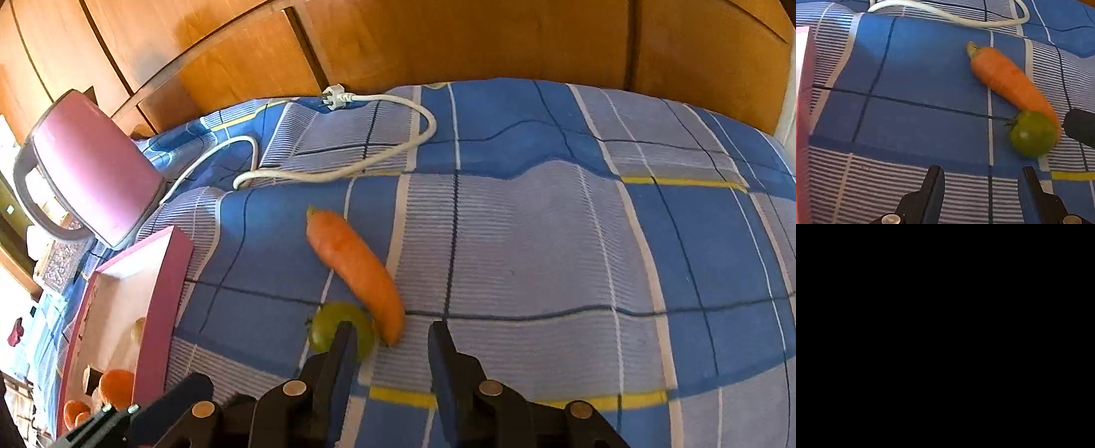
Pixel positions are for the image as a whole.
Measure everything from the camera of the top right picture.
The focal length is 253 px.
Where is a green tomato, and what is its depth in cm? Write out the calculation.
Location: (1031, 134)
Opposite edges: (1019, 153), (1045, 116)
Size in pixels = sqrt((1045 - 1019)^2 + (153 - 116)^2) = 45 px
True size: about 3.1 cm
Depth = focal length * true size / size in pixels = 253 * 3.1 / 45 = 17.4 cm
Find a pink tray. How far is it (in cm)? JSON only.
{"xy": [802, 107], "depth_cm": 13.4}
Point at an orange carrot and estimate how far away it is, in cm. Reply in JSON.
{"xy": [1010, 81], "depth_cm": 19.9}
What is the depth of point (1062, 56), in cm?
26.1
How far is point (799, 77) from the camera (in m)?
0.136
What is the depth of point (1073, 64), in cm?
26.0
